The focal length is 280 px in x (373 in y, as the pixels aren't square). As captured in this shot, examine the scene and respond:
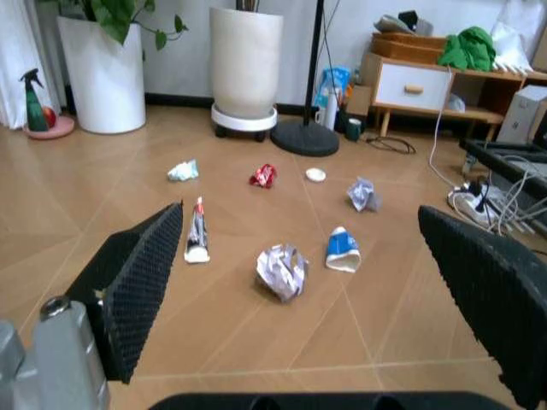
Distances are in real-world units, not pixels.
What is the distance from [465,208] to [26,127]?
7.060 feet

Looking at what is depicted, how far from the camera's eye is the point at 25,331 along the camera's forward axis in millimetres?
616

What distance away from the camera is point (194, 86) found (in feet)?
6.321

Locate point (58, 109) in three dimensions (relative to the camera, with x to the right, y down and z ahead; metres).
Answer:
(-1.233, -0.421, 1.585)

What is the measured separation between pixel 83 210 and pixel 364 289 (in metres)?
0.969

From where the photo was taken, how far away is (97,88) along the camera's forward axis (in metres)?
1.372

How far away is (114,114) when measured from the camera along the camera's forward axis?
1.442m

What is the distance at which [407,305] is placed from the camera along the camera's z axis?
80.0 cm

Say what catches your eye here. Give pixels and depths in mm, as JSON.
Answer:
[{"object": "paper ball", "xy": [280, 270], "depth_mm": 718}]

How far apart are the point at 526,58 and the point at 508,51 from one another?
0.149 metres

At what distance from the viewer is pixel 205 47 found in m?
1.846

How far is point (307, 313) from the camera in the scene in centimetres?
74.0

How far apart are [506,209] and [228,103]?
1370 mm

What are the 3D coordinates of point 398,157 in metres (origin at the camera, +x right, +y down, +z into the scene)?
(0.774, -0.220, 1.654)

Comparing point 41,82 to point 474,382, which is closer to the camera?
point 474,382

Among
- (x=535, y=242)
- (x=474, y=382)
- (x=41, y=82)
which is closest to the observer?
(x=474, y=382)

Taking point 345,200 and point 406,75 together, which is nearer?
point 345,200

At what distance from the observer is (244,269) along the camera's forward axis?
837 mm
